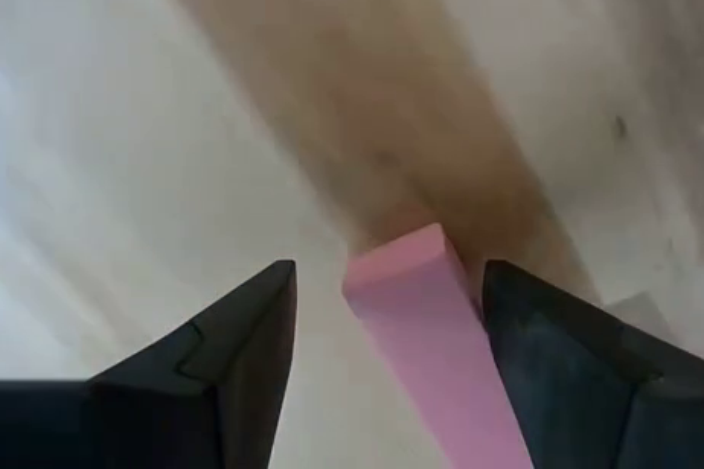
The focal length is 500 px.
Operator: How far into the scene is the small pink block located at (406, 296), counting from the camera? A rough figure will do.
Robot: 101 mm
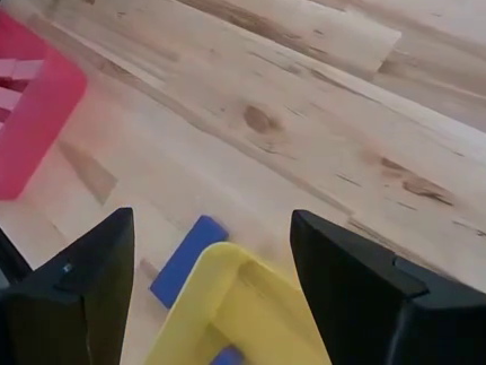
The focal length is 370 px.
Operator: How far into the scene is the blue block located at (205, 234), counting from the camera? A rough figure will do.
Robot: 293 mm
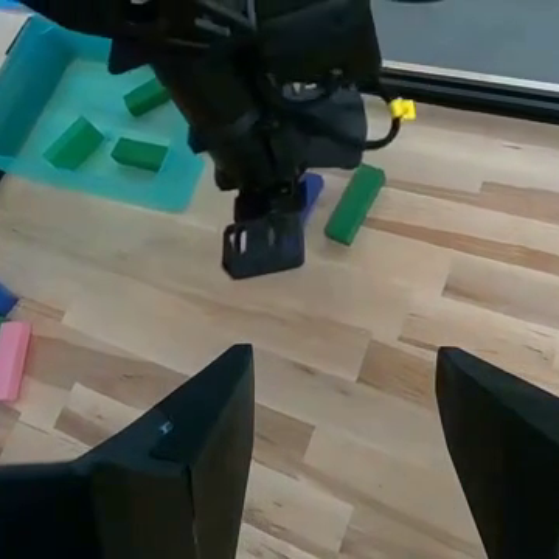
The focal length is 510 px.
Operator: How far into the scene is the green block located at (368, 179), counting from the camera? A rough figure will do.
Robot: 456 mm
